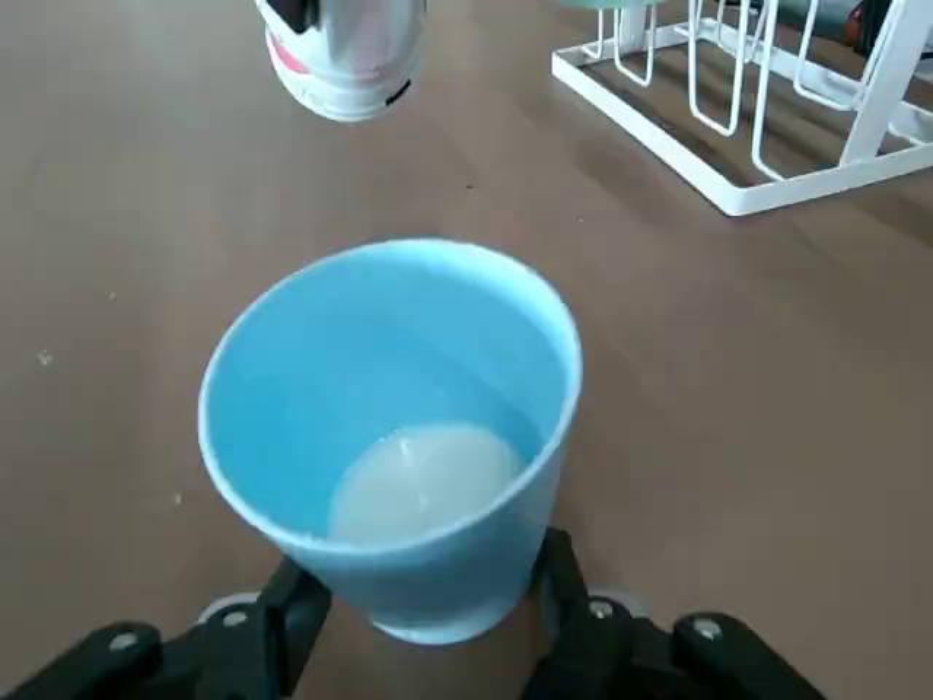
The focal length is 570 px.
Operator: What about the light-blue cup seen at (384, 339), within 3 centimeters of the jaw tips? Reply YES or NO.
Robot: NO.
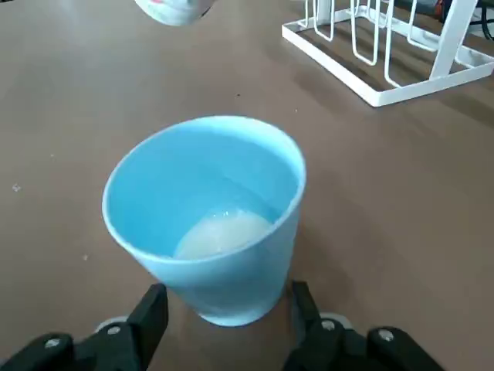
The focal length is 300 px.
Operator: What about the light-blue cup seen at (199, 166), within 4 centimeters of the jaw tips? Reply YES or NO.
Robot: NO.
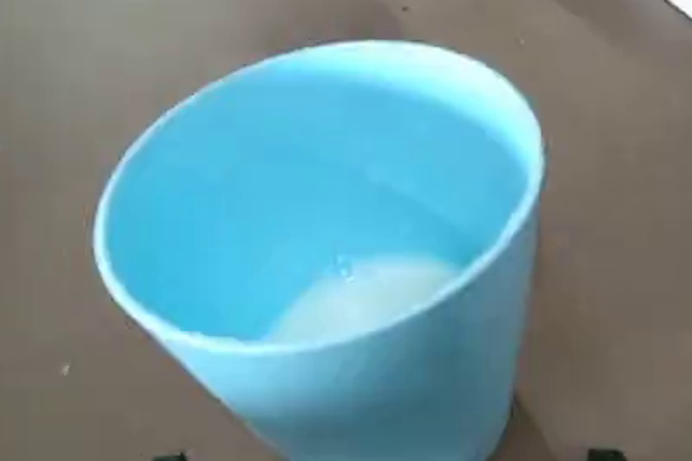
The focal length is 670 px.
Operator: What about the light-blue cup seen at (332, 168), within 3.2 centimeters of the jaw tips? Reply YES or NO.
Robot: NO.
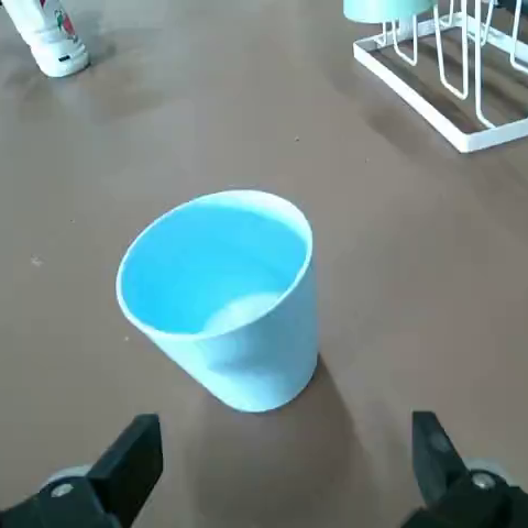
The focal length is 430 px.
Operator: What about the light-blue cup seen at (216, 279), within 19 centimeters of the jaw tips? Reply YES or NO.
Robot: YES.
